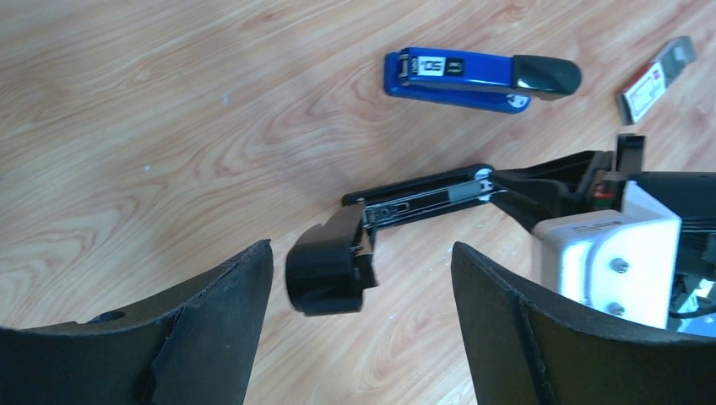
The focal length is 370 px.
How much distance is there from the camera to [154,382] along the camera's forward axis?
2.52 inches

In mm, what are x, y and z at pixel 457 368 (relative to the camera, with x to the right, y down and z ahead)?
(88, 154, 343)

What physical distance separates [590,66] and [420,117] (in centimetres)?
22.4

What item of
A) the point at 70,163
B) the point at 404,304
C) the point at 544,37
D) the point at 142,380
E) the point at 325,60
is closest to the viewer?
the point at 142,380

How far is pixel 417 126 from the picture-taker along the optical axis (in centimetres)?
30.2

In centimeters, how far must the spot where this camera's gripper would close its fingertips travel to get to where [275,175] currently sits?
12.9

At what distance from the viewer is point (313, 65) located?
0.26 m

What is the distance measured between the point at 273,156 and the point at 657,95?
1.466 feet

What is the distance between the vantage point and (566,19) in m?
0.36

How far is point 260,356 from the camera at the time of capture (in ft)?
0.86

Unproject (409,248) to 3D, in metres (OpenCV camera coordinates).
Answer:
(0.038, 0.036, 0.309)

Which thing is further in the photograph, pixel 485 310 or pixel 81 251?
pixel 81 251

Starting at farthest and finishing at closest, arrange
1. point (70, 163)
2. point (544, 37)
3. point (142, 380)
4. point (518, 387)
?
point (544, 37), point (70, 163), point (518, 387), point (142, 380)

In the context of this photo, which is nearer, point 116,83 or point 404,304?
point 116,83

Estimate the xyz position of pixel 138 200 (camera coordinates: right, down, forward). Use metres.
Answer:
(-0.139, -0.003, 0.223)

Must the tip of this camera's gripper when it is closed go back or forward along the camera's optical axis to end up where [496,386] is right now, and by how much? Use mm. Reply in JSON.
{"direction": "back", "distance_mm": 50}

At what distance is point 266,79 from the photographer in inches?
9.77

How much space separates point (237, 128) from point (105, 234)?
0.10 metres

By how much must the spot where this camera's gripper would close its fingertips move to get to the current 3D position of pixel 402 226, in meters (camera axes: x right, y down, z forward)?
(0.033, 0.000, 0.155)

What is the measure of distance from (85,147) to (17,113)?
0.110 ft

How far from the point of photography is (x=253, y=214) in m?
0.25

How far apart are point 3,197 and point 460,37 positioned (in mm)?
332

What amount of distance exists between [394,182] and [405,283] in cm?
8.7

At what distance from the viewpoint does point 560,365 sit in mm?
68

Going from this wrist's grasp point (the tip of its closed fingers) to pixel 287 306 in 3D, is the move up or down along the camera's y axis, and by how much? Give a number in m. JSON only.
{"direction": "down", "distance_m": 0.057}

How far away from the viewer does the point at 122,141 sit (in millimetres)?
216

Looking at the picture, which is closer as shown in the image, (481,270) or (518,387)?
(518,387)
